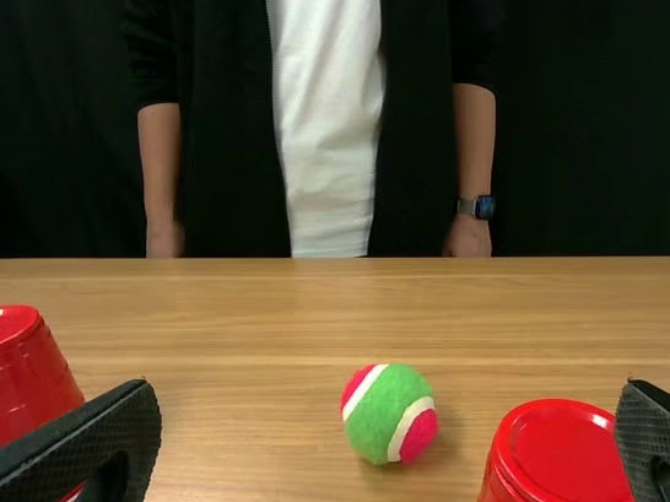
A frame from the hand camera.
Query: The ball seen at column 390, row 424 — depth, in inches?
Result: ~11.6 in
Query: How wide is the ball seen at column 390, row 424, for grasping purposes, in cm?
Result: ~6.0 cm
